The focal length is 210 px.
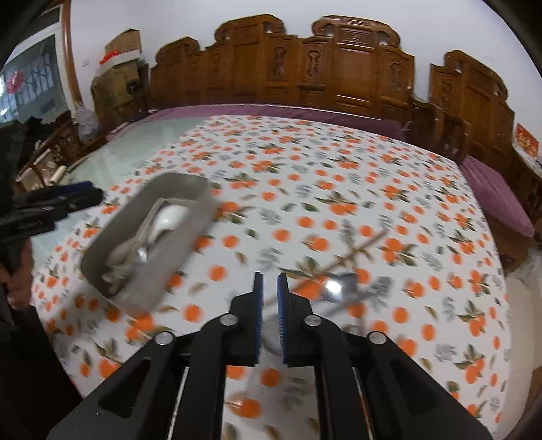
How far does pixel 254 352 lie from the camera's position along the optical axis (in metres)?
0.066

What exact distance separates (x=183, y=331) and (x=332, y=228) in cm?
22.7

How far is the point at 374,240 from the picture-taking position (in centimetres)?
26.0

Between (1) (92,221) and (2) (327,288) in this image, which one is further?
(1) (92,221)

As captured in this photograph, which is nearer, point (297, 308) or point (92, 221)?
point (297, 308)

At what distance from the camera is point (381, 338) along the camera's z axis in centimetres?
6.5

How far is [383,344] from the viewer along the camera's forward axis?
0.061 meters

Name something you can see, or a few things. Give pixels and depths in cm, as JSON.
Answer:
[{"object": "bench", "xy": [361, 84], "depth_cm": 88.8}]

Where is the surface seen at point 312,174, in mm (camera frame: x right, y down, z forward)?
(78, -100, 371)

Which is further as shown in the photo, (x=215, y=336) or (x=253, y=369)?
(x=253, y=369)

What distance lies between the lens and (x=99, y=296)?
21.2 centimetres

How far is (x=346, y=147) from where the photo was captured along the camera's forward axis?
0.449m

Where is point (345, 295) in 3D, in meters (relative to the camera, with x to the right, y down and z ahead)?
(0.083, 0.074, 0.210)

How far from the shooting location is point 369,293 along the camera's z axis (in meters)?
0.209

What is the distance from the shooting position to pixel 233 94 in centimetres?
121.2

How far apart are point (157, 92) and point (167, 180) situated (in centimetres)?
183.6

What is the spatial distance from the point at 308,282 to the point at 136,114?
206.4 centimetres

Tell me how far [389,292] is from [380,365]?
189 millimetres
